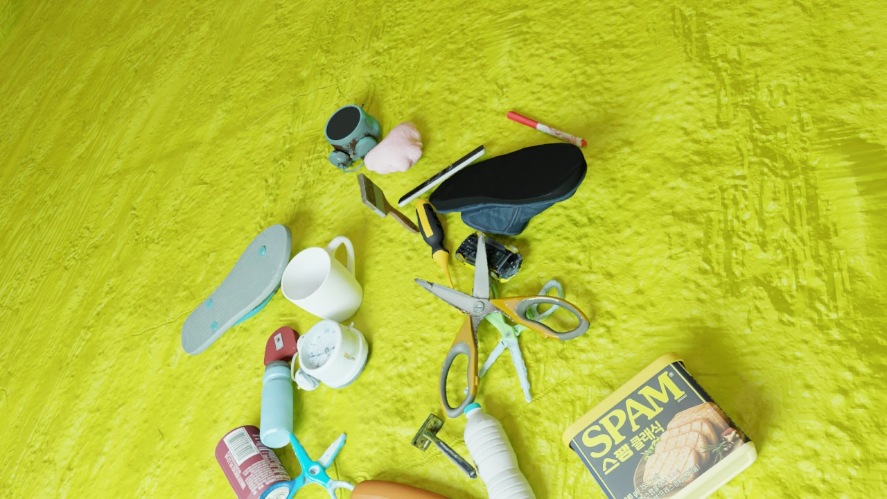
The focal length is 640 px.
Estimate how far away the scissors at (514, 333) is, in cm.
74.4
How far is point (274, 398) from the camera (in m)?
0.820
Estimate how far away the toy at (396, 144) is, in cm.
96.9
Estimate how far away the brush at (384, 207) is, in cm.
84.7
